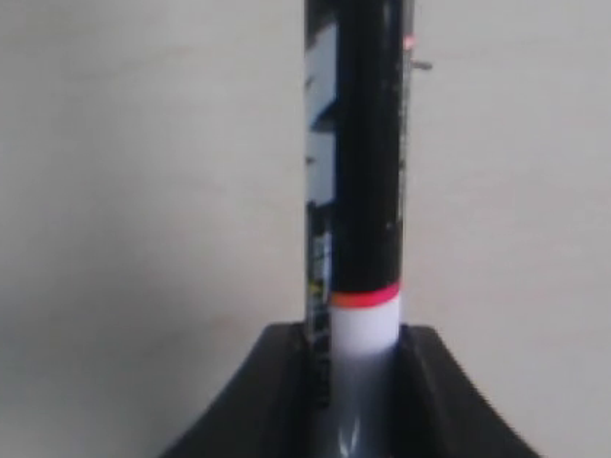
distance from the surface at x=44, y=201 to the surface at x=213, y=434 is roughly 75 millimeters
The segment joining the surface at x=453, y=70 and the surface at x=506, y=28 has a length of 12 millimeters.
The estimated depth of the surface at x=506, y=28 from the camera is 127 millimeters.
